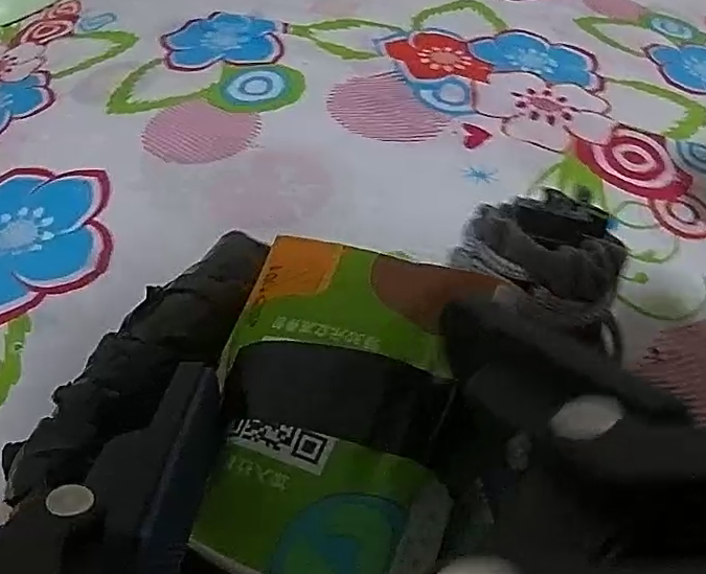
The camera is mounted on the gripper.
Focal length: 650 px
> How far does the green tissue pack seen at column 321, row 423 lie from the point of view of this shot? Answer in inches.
About 4.3 inches from the camera.
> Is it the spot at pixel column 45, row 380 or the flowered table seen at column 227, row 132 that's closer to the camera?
The spot at pixel column 45, row 380, by the look of it.
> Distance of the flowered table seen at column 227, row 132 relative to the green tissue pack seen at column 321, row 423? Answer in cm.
I'd say 19.6 centimeters.
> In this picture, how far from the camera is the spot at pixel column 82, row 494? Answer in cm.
I'd say 8.0 centimeters.
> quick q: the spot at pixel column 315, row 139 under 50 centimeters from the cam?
Yes.
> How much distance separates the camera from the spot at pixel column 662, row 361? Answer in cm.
The depth is 18.6 centimeters.
